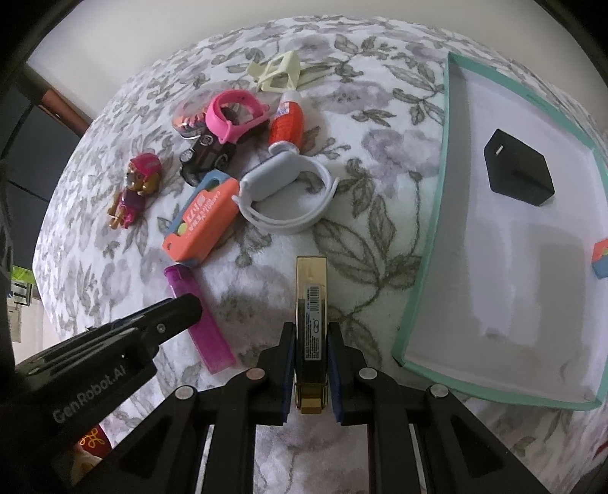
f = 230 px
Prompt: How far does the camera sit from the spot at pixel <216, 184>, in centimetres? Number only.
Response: 15.2

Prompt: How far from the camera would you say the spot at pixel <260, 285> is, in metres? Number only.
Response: 0.145

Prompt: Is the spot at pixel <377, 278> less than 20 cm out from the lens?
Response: Yes

